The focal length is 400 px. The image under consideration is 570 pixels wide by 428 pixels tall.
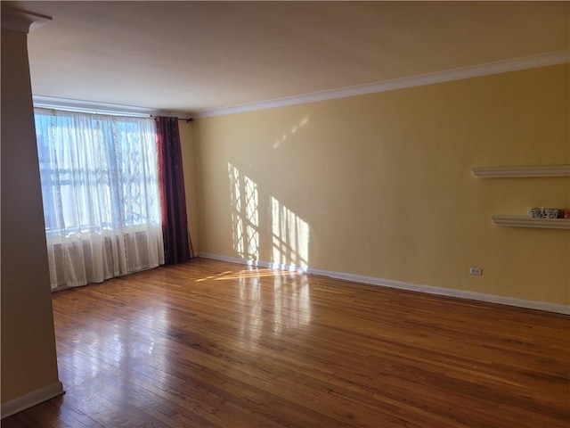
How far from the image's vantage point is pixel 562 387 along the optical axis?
8.61 feet

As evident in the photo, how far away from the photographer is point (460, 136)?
4.26 m

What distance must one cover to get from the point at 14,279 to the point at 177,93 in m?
3.03

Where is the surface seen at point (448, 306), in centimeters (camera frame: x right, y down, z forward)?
(169, 95, 416)

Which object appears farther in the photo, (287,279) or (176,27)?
(287,279)

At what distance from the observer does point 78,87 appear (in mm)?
4410

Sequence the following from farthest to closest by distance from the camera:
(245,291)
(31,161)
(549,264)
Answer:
1. (245,291)
2. (549,264)
3. (31,161)

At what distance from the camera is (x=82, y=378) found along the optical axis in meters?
2.90

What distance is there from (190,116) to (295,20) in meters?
4.43

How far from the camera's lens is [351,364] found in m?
3.01

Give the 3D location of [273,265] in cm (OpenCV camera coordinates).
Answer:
(-17, 77, 602)

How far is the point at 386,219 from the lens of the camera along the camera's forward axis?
4836 mm

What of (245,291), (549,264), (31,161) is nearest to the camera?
(31,161)

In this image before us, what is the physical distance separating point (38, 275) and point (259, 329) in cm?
187

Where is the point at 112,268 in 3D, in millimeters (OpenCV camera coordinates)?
(-2445, 777, 5711)

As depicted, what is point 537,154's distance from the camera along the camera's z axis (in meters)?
3.84

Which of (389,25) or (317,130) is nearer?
(389,25)

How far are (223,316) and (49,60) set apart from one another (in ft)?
9.05

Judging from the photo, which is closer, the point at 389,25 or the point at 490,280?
the point at 389,25

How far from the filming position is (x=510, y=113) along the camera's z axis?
3.95m

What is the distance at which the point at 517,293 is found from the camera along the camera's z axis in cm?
408

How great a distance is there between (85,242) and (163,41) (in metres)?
3.44

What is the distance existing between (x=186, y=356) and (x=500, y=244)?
3.23 meters
